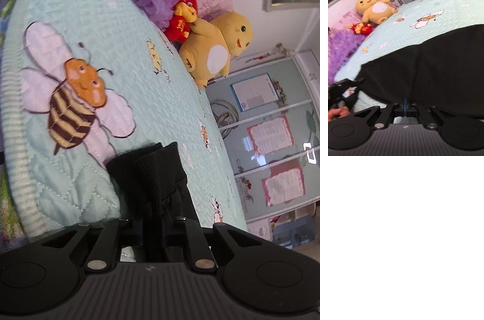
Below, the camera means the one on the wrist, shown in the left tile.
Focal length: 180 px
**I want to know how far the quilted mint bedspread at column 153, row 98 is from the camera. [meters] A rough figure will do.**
0.28 meters.

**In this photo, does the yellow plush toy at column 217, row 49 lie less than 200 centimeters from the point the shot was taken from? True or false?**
True.

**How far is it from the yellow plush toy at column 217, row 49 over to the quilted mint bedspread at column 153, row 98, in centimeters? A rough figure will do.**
100 centimeters.

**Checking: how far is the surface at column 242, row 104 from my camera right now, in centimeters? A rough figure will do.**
234 centimeters.

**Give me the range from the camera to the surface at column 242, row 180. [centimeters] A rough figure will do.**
241 centimeters.

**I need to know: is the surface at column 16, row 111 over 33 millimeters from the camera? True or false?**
True.

